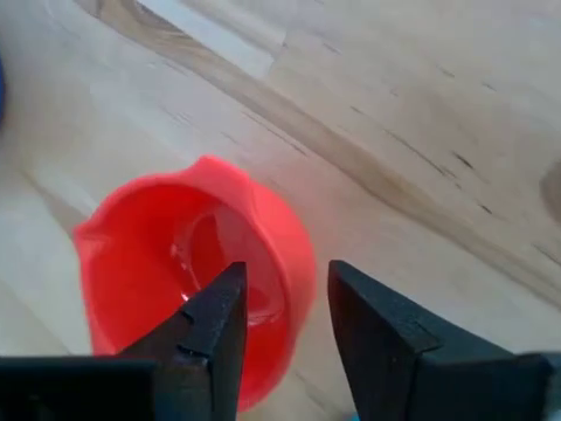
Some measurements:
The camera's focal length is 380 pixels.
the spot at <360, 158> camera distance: 13.3 cm
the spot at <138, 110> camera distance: 16.0 cm
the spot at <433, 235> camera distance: 13.0 cm
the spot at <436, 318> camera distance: 7.3 cm
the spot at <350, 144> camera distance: 13.4 cm
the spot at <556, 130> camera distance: 11.4 cm
